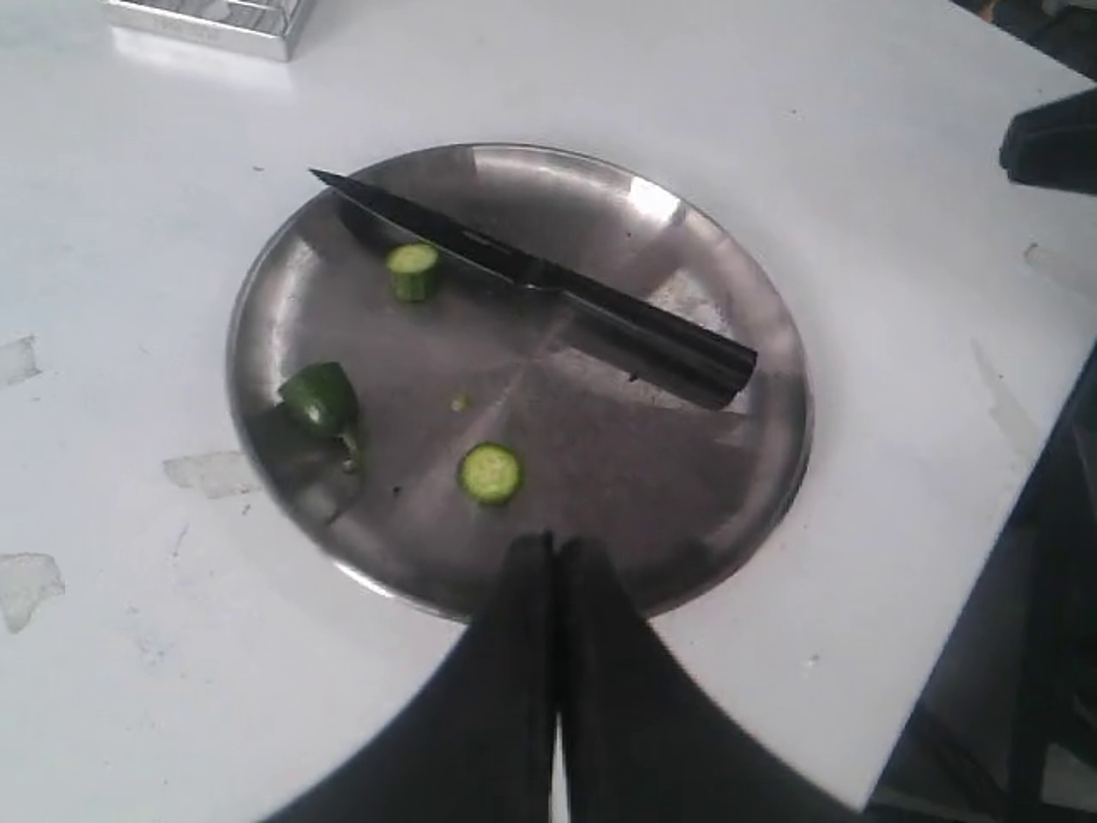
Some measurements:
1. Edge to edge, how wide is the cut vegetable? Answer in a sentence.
The span of the cut vegetable from edge to edge is 2.4cm.
